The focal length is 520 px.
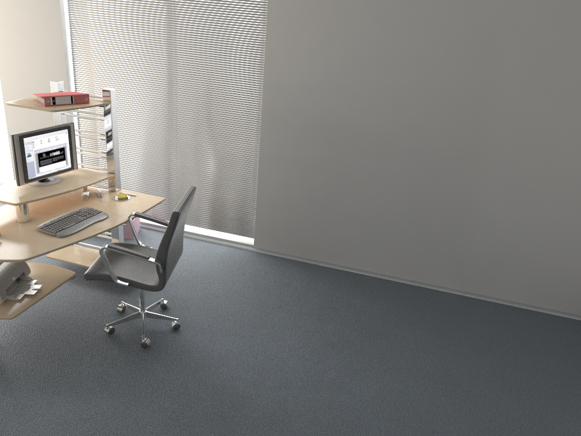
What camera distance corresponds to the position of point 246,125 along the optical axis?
15.6 feet

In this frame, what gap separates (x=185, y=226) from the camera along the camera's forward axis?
5396mm

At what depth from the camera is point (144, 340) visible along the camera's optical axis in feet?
11.9

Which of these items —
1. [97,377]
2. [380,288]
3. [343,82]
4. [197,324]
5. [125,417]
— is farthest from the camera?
[380,288]

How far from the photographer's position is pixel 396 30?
4.05 metres

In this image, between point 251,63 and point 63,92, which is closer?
point 63,92

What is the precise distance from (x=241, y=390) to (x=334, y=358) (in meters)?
0.74

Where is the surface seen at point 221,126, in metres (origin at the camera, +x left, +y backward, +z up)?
(0.64, -4.84, 0.84)

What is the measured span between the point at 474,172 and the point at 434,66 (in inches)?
36.0

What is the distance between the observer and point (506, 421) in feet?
10.8

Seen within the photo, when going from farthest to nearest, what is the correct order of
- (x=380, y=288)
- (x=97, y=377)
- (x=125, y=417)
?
1. (x=380, y=288)
2. (x=97, y=377)
3. (x=125, y=417)

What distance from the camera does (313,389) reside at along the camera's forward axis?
3.40 meters

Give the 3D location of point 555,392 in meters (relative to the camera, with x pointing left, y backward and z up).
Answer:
(-1.81, -3.57, -1.19)

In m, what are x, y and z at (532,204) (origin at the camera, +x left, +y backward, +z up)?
(-1.96, -4.23, 0.11)

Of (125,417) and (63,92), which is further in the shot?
(63,92)

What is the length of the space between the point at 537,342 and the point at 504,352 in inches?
14.4

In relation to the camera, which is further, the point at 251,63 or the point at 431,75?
the point at 251,63

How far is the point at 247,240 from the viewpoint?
17.1 feet

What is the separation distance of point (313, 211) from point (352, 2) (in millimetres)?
1797

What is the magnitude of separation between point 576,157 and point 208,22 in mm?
3188

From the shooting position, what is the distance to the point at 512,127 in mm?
4062

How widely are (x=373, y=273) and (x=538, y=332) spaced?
4.74ft

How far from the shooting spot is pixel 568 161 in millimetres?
4036
